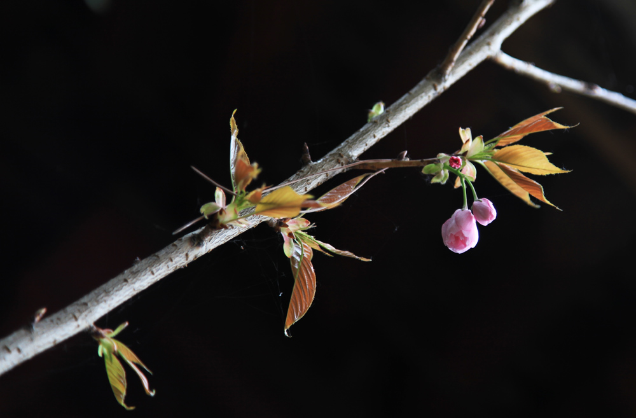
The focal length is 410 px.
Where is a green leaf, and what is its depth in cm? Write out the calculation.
Location: (526, 160)
Endpoints: (495, 153), (568, 172)
Apparent span = sqrt((568 - 495)**2 + (172 - 153)**2) = 75 px
True span ~ 3.1 cm
Depth = focal length * true span / apparent span = 410 * 3.1 / 75 = 16.9 cm
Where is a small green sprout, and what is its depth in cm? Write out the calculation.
Location: (115, 364)
Endpoints: (93, 325), (134, 408)
Apparent span = sqrt((134 - 93)**2 + (408 - 325)**2) = 93 px
True span ~ 4.0 cm
Depth = focal length * true span / apparent span = 410 * 4.0 / 93 = 17.6 cm
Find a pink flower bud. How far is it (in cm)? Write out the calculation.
Location: (460, 231)
Endpoints: (456, 252), (464, 209)
Apparent span = sqrt((464 - 456)**2 + (252 - 209)**2) = 44 px
True span ~ 2.0 cm
Depth = focal length * true span / apparent span = 410 * 2.0 / 44 = 18.6 cm
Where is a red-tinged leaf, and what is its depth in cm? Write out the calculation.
Location: (301, 284)
Endpoints: (288, 336), (306, 243)
Apparent span = sqrt((306 - 288)**2 + (336 - 243)**2) = 95 px
True span ~ 4.2 cm
Depth = focal length * true span / apparent span = 410 * 4.2 / 95 = 18.1 cm
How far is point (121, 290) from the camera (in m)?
0.170
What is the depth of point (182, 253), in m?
0.171
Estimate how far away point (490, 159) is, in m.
0.170
